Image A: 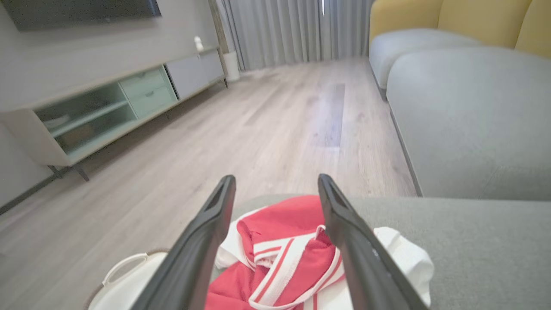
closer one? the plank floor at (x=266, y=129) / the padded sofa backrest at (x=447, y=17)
The plank floor.
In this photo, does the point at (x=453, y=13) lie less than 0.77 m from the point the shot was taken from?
No.
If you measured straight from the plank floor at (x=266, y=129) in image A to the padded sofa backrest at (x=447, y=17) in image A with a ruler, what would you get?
About 1.88 m.
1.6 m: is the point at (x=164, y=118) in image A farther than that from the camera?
Yes.
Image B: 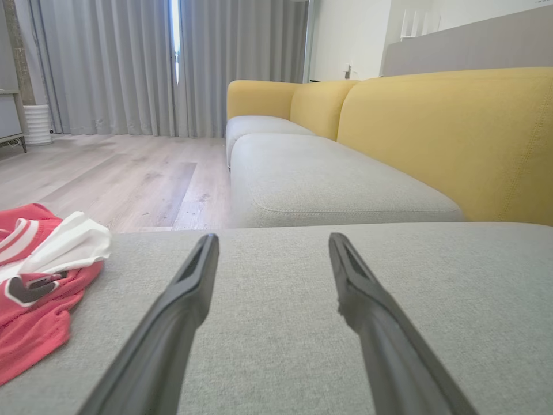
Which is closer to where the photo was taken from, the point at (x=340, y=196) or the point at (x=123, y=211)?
The point at (x=340, y=196).
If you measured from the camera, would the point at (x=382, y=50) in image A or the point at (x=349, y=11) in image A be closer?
The point at (x=382, y=50) in image A.
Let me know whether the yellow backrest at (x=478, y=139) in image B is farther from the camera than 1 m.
No.
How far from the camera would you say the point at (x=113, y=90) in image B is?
About 3.24 m.
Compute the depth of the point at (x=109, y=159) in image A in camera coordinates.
About 1.52 m.
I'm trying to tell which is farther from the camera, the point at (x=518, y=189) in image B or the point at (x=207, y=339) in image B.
The point at (x=518, y=189) in image B.
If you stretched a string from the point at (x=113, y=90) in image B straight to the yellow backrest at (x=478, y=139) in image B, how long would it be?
About 3.67 m.
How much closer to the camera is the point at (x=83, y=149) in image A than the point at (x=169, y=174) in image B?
0.68 m.
